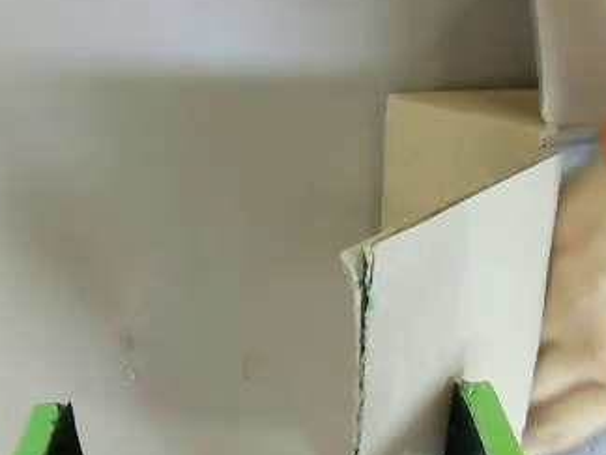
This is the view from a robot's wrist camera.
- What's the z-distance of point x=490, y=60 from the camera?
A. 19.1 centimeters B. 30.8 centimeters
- B. 30.8 centimeters
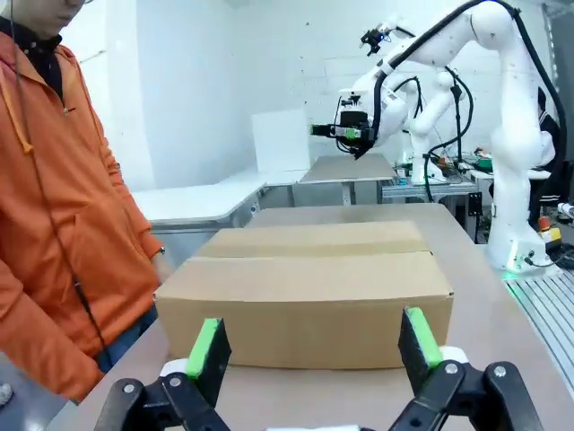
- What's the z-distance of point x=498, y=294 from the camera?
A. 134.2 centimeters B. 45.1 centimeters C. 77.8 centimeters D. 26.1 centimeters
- B. 45.1 centimeters
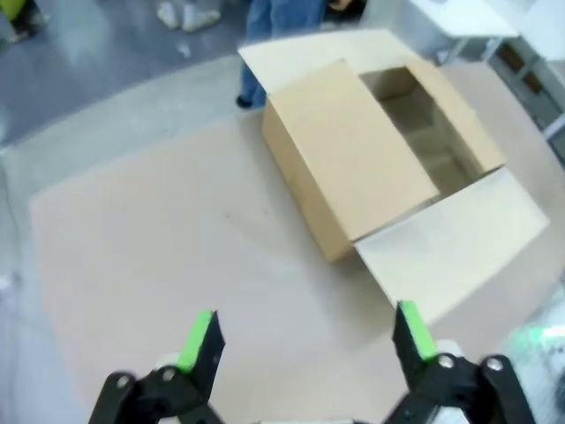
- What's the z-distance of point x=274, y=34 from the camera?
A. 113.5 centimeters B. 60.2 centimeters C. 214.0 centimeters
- A. 113.5 centimeters
